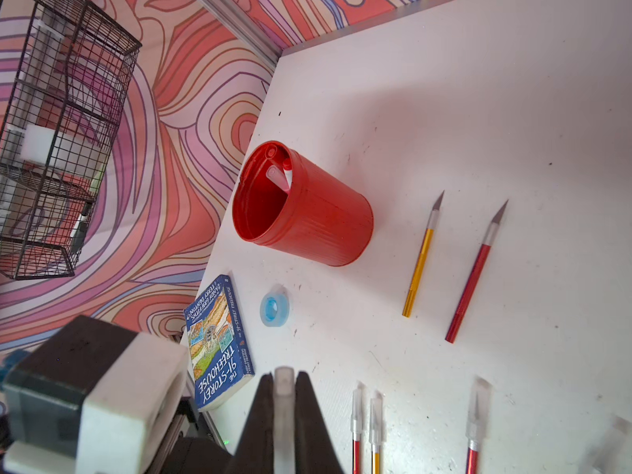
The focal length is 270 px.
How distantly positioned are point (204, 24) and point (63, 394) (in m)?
0.686

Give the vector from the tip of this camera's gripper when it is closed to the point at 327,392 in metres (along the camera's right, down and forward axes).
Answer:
(0.023, 0.137, 0.253)

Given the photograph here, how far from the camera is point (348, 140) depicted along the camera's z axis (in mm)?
423

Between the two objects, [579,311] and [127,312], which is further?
[127,312]

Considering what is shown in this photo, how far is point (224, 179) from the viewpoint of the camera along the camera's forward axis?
0.657m

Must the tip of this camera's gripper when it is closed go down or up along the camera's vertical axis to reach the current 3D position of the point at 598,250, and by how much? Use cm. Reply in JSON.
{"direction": "up", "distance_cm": 4.1}

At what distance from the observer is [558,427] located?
224 mm

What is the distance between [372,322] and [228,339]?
0.272 m

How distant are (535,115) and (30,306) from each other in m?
0.816

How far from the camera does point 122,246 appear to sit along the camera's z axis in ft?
1.761

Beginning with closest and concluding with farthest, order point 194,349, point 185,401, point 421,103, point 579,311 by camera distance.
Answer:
point 185,401
point 579,311
point 421,103
point 194,349

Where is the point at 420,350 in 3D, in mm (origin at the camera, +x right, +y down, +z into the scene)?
(108, 111, 293)

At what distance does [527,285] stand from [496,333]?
0.047 m

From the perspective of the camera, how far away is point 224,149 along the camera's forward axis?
639mm

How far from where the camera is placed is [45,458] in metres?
0.078

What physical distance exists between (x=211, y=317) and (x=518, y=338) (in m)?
0.464

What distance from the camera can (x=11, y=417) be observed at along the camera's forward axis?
74 millimetres

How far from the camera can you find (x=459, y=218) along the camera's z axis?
30.1cm

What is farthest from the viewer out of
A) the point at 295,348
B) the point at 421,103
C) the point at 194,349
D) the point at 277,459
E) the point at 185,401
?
the point at 194,349

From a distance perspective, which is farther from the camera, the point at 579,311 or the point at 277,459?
the point at 579,311

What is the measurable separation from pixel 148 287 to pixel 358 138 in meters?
0.560

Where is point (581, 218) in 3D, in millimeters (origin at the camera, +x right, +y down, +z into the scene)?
(216, -14, 244)

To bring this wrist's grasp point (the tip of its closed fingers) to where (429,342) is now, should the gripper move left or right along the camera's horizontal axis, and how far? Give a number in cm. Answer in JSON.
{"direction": "right", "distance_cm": 12.6}

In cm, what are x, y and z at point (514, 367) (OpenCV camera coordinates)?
(16.7, 10.4, 24.7)

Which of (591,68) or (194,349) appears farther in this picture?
(194,349)

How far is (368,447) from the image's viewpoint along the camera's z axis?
30.2 cm

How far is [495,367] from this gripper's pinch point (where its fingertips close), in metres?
0.238
